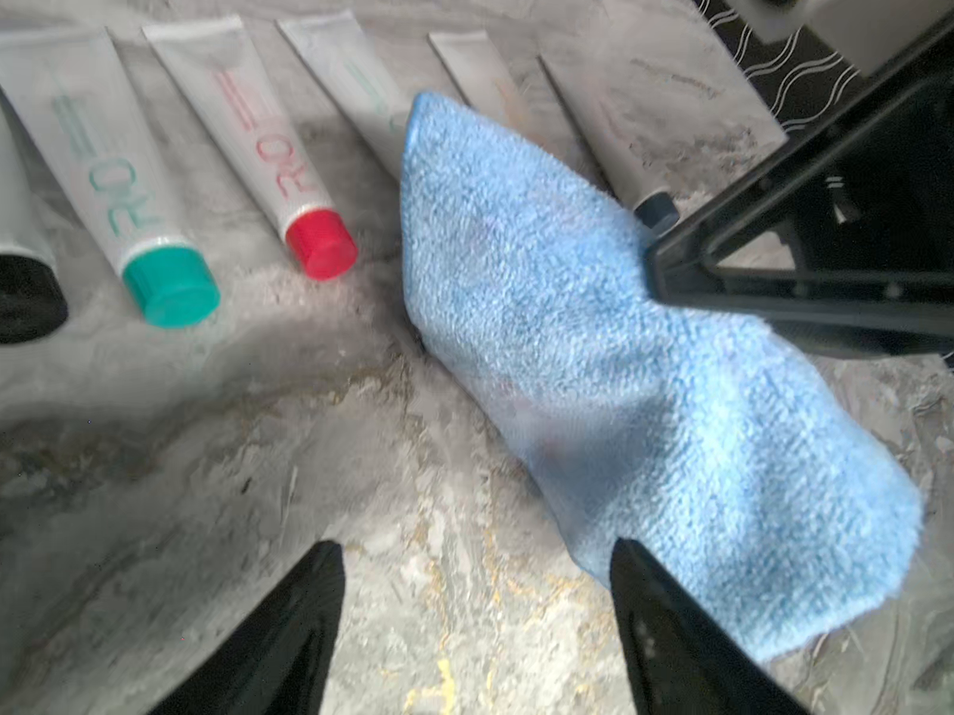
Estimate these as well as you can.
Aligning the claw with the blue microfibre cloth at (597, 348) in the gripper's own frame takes 4.0 cm to the right and 2.4 cm up.
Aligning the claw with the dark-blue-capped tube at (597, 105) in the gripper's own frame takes 9.4 cm to the right and 10.4 cm up.
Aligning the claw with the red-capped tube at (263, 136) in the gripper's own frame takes 10.6 cm to the left and 8.5 cm up.
